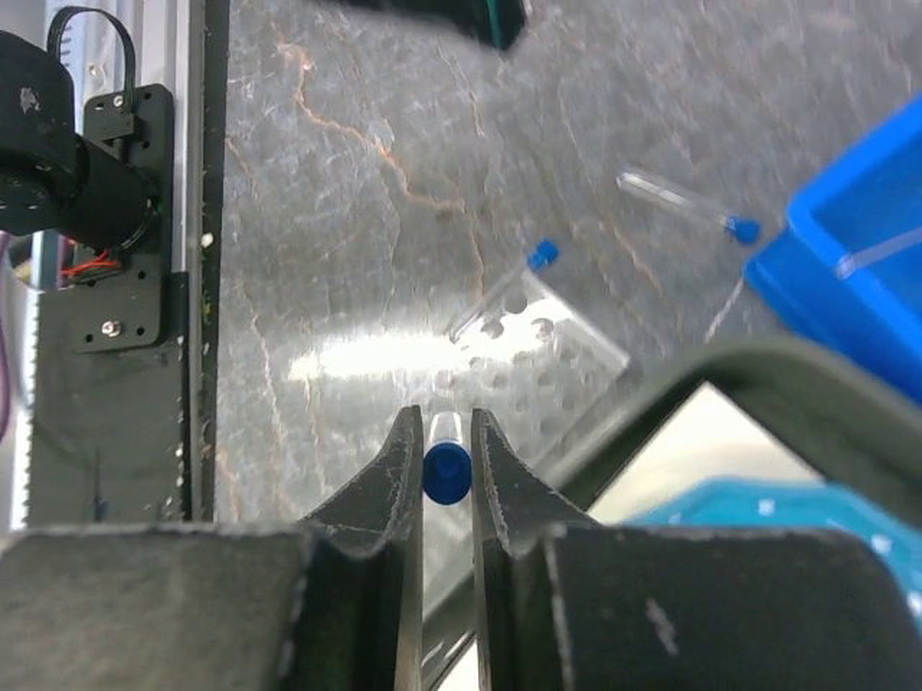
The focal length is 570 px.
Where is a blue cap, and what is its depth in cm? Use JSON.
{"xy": [447, 464], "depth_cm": 13.1}
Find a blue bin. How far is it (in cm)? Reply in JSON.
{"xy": [869, 173], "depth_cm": 25.1}
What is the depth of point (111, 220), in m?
0.36
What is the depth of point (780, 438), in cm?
27.4
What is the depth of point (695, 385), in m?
0.28
